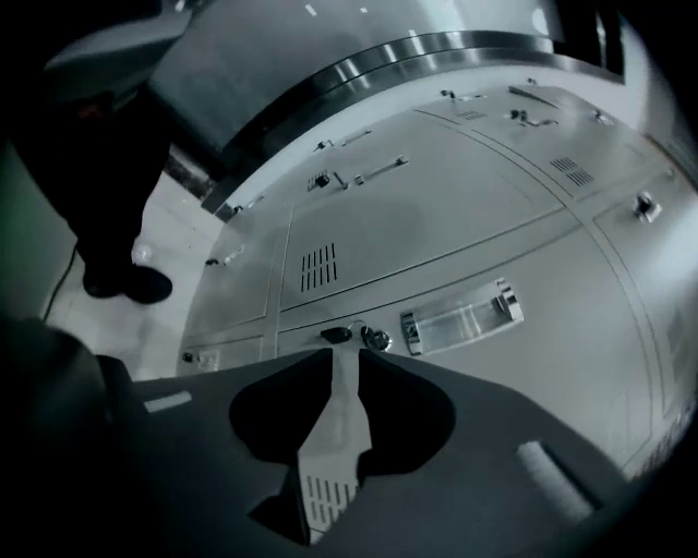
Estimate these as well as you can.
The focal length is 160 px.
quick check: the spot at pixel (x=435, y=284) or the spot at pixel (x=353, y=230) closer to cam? spot at pixel (x=435, y=284)
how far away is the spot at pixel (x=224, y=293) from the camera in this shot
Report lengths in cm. 37.0
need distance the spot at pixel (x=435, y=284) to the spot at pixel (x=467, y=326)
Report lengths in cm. 5.2
